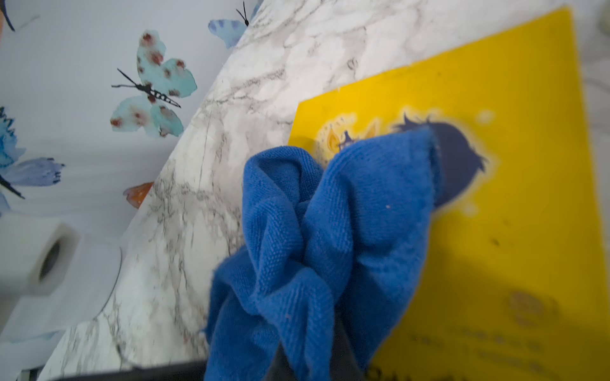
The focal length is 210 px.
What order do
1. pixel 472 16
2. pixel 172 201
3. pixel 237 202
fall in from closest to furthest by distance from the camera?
pixel 472 16 < pixel 237 202 < pixel 172 201

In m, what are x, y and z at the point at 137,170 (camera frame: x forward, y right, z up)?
(0.365, -0.289, 0.029)

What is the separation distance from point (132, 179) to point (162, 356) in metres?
0.297

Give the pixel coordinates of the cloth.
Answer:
(314,231)

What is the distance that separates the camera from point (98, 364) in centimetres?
22.6

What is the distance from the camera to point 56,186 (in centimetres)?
30.7

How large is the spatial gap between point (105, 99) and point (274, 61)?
0.874 ft

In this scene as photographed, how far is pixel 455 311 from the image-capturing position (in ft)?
0.254

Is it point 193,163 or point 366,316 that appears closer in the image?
point 366,316

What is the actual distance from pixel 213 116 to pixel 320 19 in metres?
0.175

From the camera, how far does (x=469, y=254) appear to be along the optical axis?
0.081 meters

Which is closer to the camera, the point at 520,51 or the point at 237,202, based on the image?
the point at 520,51

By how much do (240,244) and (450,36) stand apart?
0.202 m

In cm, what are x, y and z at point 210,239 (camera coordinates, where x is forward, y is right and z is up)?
(19.8, -8.9, -4.4)

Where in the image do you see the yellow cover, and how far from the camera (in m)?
[512, 198], 0.079 m

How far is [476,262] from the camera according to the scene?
3.12 inches

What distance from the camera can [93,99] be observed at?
305 mm

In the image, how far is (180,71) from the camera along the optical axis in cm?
36.3

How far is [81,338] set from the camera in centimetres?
26.9
